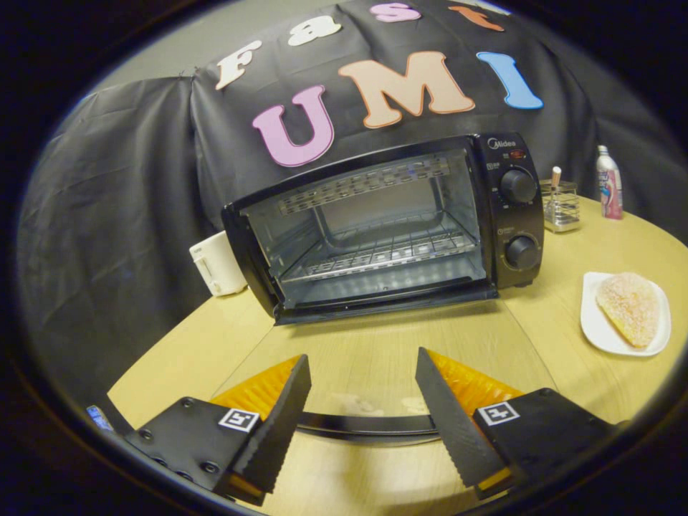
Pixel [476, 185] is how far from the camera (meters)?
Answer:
0.185 meters.
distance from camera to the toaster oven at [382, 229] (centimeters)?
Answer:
46.3 centimeters.
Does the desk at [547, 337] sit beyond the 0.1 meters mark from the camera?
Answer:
Yes.
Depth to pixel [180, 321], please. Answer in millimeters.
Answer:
687 millimeters.
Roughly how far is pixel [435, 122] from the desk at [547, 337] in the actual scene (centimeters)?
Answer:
66.2 centimeters.
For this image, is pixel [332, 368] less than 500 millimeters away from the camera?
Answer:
Yes.
